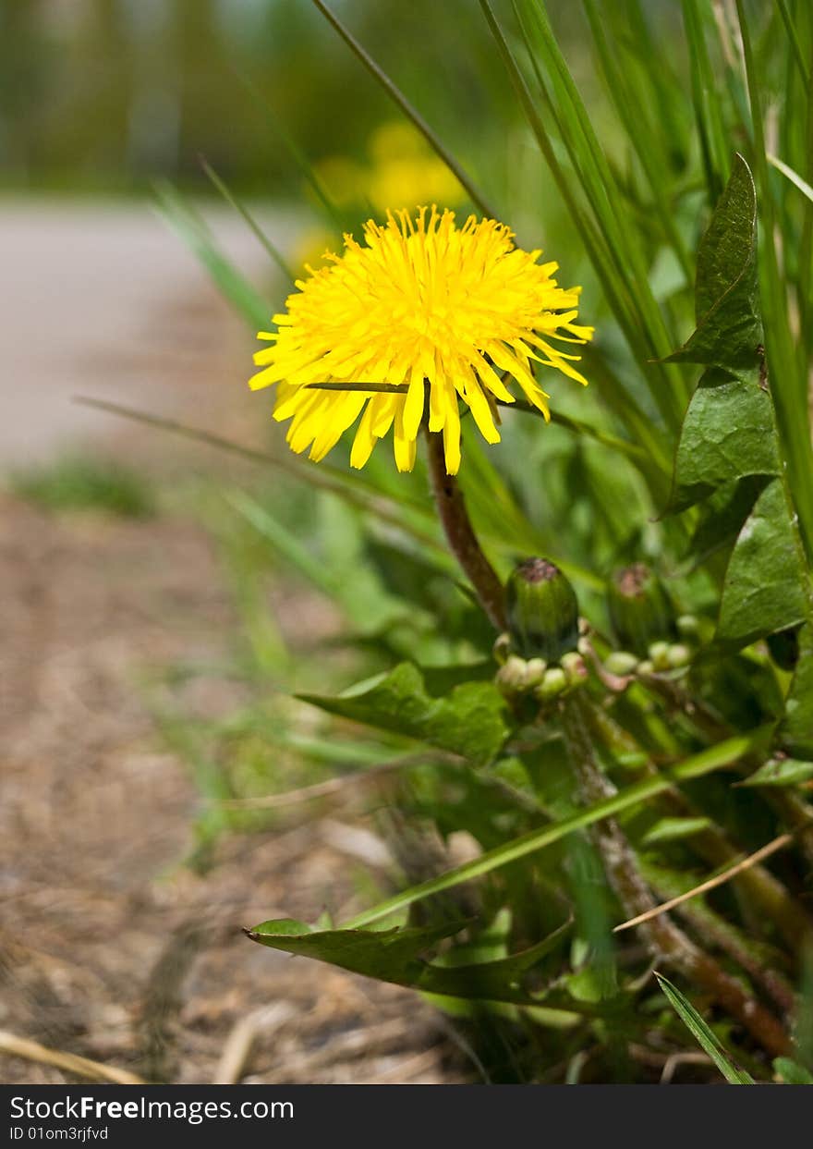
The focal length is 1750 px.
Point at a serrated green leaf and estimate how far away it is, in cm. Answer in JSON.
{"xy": [409, 962], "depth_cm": 22.0}
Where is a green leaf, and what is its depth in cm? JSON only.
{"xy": [573, 823], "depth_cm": 22.2}
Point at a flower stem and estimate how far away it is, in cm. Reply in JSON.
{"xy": [644, 901], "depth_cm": 23.4}
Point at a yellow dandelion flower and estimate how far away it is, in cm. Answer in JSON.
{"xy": [416, 336], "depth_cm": 20.1}
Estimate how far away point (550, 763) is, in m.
0.245
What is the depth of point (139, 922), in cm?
31.9
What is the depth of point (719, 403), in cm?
21.3
